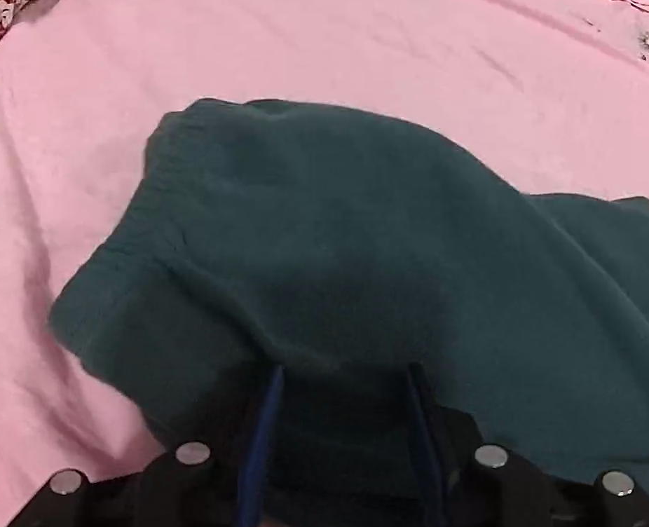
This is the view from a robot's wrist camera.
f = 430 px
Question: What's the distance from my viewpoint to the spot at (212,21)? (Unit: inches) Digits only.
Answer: 9.6

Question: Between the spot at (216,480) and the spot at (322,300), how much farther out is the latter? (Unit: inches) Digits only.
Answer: 1.8

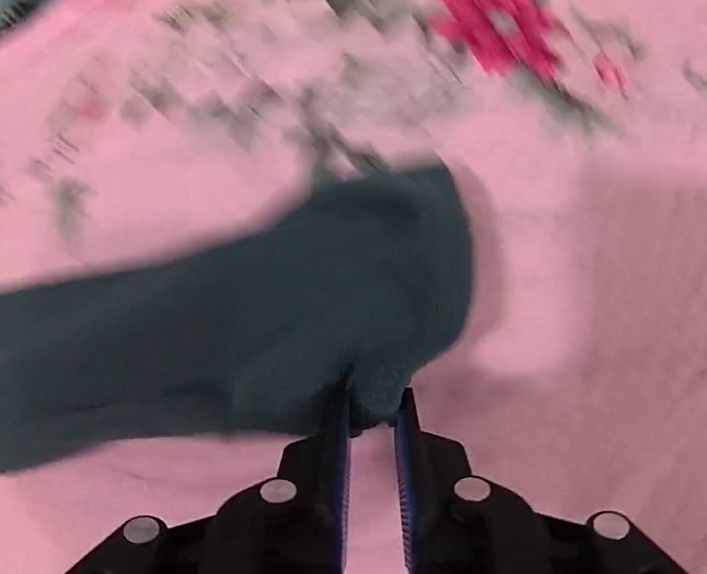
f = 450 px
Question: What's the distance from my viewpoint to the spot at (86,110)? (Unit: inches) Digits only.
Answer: 9.5

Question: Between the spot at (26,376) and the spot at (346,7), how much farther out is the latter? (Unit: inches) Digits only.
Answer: 1.7

